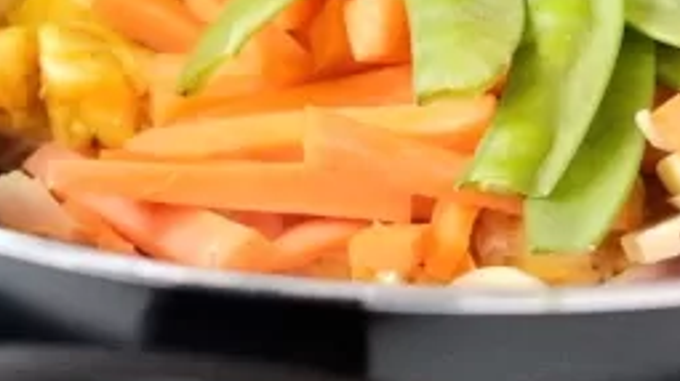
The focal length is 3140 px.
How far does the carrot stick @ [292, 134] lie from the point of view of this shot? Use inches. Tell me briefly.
In camera coordinates, the carrot stick @ [292, 134] has a depth of 17.2in.
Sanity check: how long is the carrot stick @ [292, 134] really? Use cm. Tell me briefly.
The overall length of the carrot stick @ [292, 134] works out to 5.9cm.
